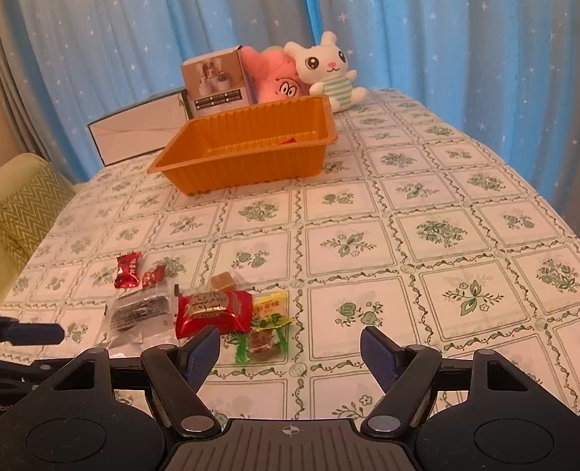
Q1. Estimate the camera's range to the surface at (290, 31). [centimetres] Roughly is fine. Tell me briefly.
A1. The camera sees the surface at (290, 31) at a depth of 73 cm.

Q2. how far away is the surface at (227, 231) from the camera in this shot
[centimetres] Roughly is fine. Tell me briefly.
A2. The surface at (227, 231) appears at a camera distance of 38 cm.

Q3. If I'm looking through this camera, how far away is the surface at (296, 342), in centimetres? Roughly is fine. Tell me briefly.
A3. The surface at (296, 342) sits 24 cm from the camera.

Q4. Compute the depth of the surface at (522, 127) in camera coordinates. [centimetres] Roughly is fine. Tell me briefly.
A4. The camera is separated from the surface at (522, 127) by 76 cm.

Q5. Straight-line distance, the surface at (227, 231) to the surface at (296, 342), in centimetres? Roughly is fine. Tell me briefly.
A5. The Euclidean distance from the surface at (227, 231) to the surface at (296, 342) measures 18 cm.

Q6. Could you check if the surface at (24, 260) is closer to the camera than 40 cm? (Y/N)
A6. N

